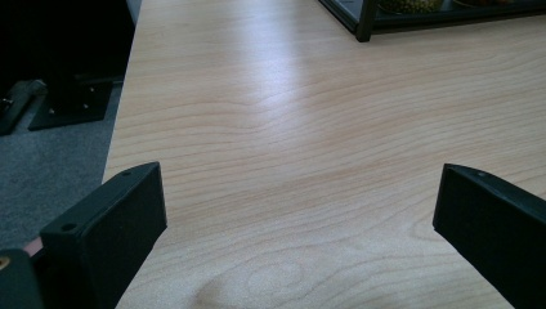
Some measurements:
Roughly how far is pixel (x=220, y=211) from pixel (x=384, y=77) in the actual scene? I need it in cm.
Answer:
I get 16.5 cm.
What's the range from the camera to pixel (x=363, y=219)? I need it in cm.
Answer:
Estimated at 13.6 cm.
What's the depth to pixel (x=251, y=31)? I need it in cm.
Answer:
The camera is 28.2 cm from pixel (x=251, y=31).
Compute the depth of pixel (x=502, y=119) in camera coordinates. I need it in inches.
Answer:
That's 7.2 in.
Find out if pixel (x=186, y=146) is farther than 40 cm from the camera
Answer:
No.
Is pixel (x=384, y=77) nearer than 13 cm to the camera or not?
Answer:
No.
